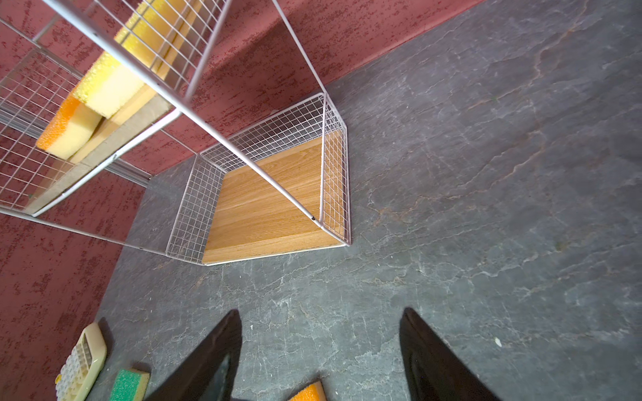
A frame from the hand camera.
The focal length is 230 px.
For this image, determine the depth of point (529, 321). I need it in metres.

About 0.19 m

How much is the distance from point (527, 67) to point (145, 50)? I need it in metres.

About 0.40 m

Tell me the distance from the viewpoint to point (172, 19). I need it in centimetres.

About 14 cm

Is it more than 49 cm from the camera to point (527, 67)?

Nope

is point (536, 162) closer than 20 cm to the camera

Nope

